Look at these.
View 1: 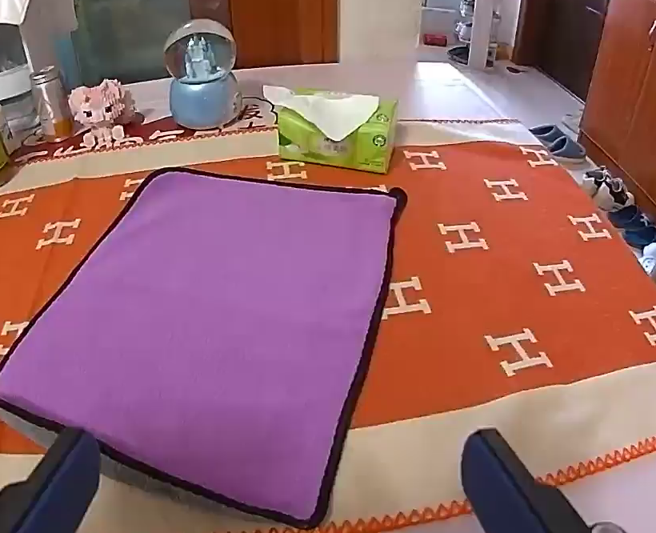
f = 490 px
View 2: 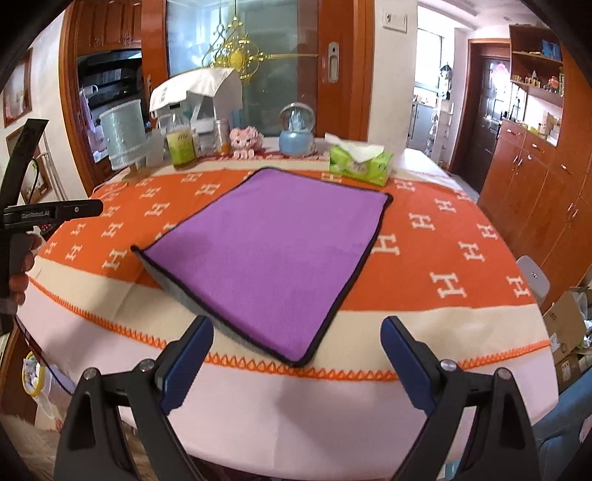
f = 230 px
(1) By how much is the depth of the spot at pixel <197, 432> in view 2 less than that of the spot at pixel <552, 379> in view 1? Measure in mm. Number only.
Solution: 227
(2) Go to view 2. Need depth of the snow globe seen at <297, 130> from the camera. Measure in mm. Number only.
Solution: 543
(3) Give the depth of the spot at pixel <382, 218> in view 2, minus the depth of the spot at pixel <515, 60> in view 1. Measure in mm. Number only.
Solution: -2730
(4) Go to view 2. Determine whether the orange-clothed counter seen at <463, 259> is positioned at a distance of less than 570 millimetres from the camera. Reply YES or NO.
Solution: YES.
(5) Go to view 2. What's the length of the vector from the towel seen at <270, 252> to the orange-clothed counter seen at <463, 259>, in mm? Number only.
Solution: 301
